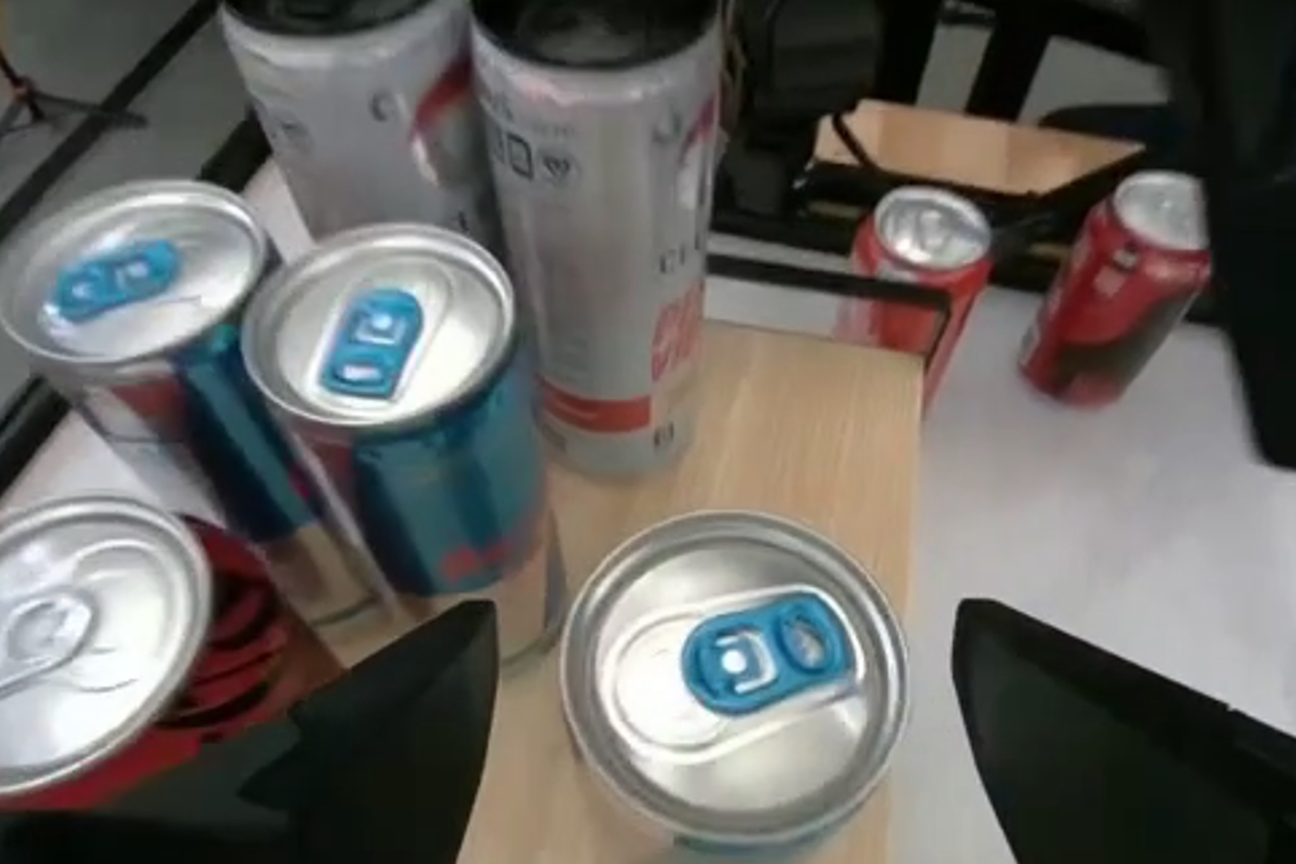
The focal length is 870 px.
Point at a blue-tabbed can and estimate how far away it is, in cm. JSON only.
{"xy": [382, 339], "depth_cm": 16.3}
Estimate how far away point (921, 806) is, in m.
0.38
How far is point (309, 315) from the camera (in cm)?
16.6
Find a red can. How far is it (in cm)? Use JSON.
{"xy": [89, 645], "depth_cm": 14.2}
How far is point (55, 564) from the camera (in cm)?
14.8
